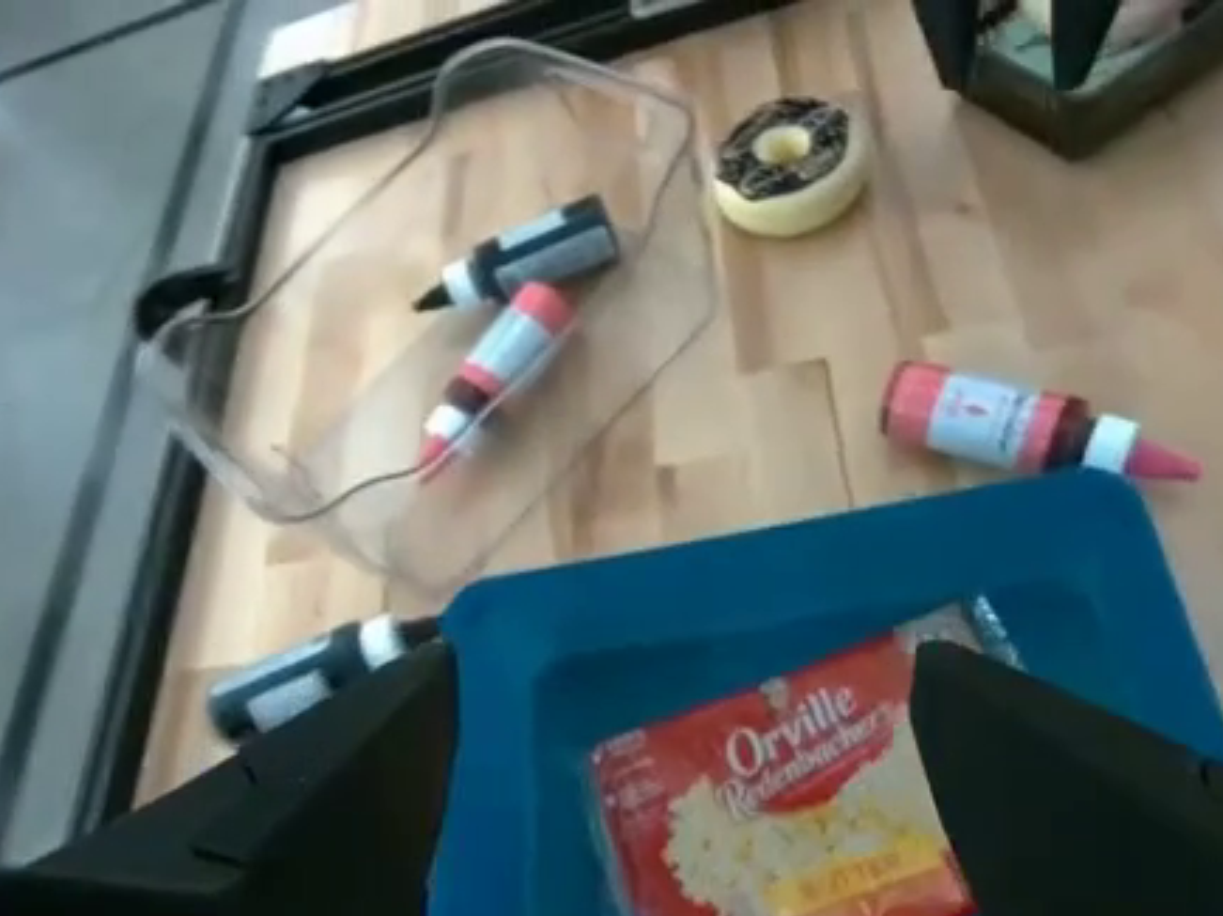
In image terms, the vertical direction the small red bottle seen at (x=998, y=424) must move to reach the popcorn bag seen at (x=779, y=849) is down.
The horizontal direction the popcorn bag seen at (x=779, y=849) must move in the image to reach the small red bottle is right.
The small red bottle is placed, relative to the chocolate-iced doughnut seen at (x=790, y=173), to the right in this shot.
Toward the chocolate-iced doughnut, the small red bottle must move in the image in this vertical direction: up.
